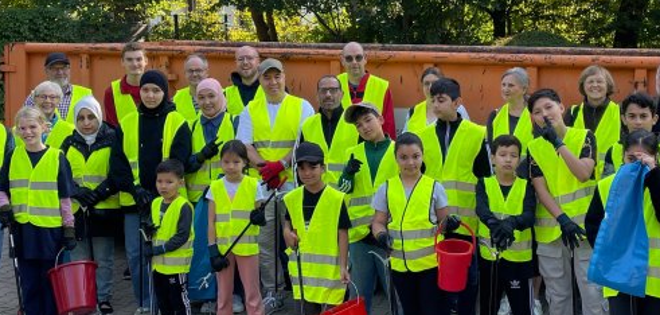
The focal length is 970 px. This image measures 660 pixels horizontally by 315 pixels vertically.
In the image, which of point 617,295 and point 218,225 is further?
point 218,225

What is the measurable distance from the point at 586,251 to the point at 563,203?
335 millimetres

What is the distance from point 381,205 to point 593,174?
1.39 metres

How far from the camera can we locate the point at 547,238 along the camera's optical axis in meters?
6.18

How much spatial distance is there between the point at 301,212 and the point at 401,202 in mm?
690

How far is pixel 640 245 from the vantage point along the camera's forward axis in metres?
5.07

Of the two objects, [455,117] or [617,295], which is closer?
[617,295]

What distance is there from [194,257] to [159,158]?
34.1 inches

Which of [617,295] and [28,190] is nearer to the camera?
[617,295]

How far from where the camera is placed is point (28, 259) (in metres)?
7.00

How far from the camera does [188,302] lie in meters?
7.30

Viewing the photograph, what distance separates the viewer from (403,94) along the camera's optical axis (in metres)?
8.41

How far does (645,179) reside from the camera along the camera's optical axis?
508 cm

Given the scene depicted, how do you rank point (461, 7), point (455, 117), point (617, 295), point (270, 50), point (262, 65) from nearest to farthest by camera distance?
1. point (617, 295)
2. point (455, 117)
3. point (262, 65)
4. point (270, 50)
5. point (461, 7)

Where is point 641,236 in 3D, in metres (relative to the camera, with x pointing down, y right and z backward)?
(0.42, 1.66, -5.09)

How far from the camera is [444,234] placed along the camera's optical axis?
20.0 ft

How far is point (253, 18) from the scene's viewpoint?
19575mm

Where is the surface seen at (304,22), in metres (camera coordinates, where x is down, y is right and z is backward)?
(-2.77, -0.52, -19.98)

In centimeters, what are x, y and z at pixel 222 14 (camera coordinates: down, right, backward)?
(-335, -251, -2292)

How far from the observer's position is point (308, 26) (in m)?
20.5

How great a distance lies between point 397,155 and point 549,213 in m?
1.06

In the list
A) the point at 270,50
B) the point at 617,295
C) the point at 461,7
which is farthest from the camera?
the point at 461,7

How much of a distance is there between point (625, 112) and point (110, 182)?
4.02m
